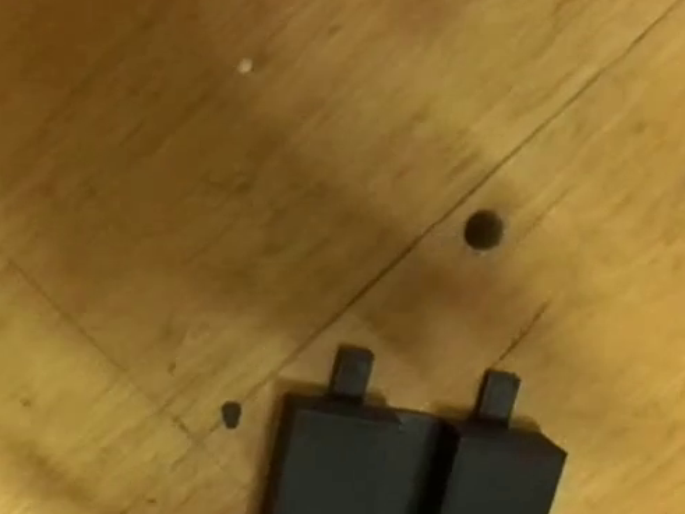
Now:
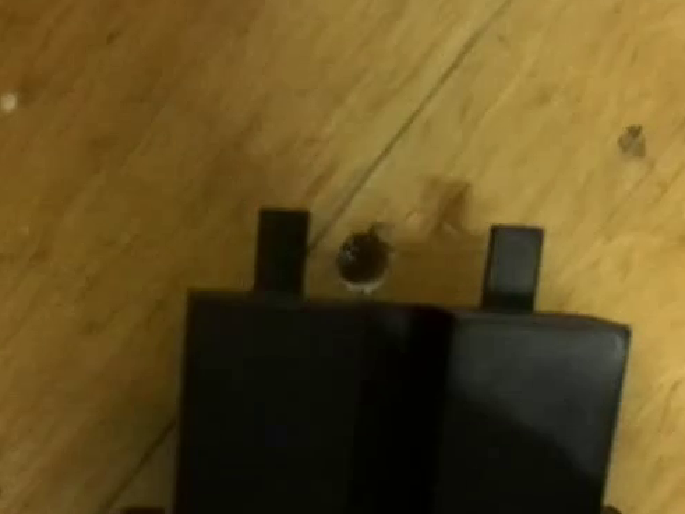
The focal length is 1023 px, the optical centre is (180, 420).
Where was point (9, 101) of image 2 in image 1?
[245, 65]
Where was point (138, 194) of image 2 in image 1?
[327, 153]
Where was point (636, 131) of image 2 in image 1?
out of view
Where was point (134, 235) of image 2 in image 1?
[317, 183]
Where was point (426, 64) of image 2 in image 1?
[558, 89]
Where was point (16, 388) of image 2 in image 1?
[203, 288]
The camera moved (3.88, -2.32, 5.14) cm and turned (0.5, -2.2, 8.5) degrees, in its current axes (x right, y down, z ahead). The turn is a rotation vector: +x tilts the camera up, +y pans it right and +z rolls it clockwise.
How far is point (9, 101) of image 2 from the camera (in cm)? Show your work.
Match in image 1: (245, 65)
Lens distortion: small
Corrected for the turn = (245, 65) rotated by (-0.5, 2.2, -8.5) degrees = (232, 66)
Shift in x = 232 - 9 = 223 px
Pixels from centre = 232 - 180 = 52 px
Depth = (focal length * move right - pixels from centre * move ahead) / shift = (1023 * 3.88 - 52 * 5.14) / 223 = (3969.24 - 267.28) / 223 = 3701.96 / 223 = 16.6 cm
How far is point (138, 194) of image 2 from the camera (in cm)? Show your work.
Match in image 1: (327, 153)
Lens distortion: small
Corrected for the turn = (327, 153) rotated by (-0.5, 2.2, -8.5) degrees = (326, 139)
Shift in x = 326 - 138 = 188 px
Pixels from centre = 326 - 180 = 146 px
Depth = (focal length * move right - pixels from centre * move ahead) / shift = (1023 * 3.88 - 146 * 5.14) / 188 = (3969.24 - 750.44) / 188 = 3218.8 / 188 = 17.1 cm
